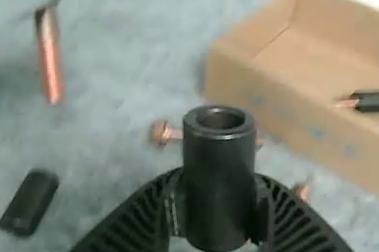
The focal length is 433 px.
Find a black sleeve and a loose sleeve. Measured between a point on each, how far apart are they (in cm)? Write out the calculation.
Black sleeve: pixel (215, 176), depth: about 10.7 cm
Loose sleeve: pixel (29, 200), depth: about 22.9 cm
Difference across the image: about 11.1 cm
Depth difference = 22.9 - 10.7 = 12.2 cm
Total distance = sqrt(difference across the image^2 + depth difference^2) = sqrt(11.1^2 + 12.2^2) = 16.5 cm
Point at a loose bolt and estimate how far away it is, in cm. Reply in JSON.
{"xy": [161, 133], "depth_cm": 27.9}
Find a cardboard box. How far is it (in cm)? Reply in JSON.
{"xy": [309, 123], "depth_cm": 27.6}
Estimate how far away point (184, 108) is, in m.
0.32
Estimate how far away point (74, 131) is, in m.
0.29
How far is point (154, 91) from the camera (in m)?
0.33
